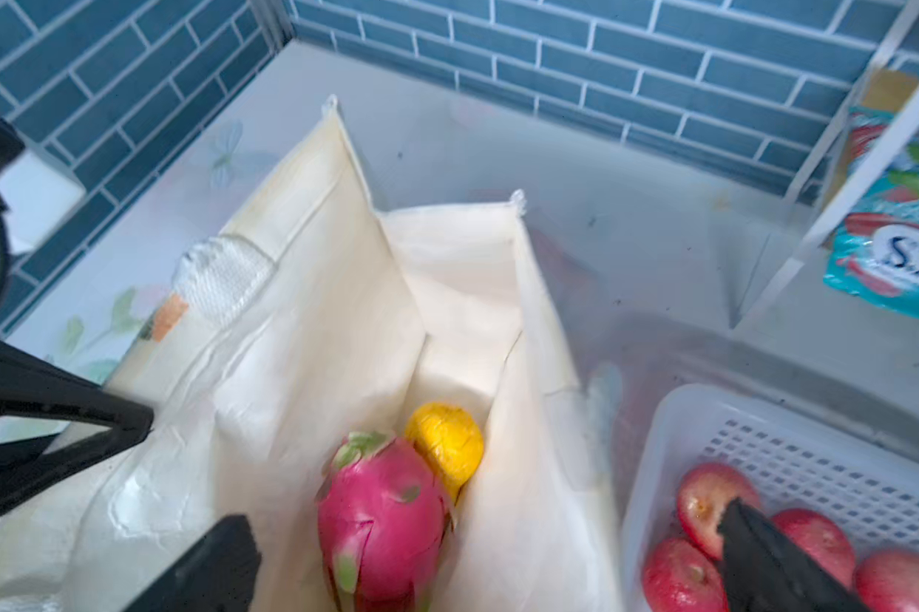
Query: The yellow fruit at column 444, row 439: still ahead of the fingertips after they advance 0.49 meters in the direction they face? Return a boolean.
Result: False
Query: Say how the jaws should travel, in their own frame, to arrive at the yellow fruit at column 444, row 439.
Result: It's 0.9 inches to the left, 7.7 inches down and 8.2 inches forward in the gripper's frame.
